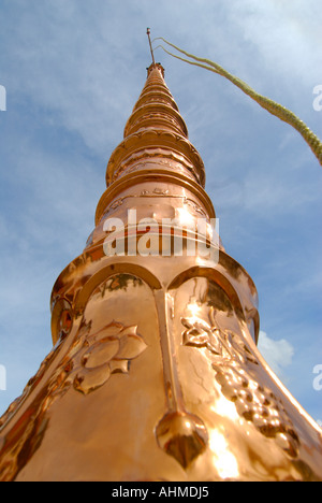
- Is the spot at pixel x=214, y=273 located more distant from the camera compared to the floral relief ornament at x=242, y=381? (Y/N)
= Y.
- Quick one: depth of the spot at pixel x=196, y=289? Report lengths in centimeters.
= 89.1
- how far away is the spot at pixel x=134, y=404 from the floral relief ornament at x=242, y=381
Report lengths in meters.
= 0.170
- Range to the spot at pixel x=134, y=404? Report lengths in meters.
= 0.664
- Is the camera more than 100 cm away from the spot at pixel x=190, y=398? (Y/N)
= N.
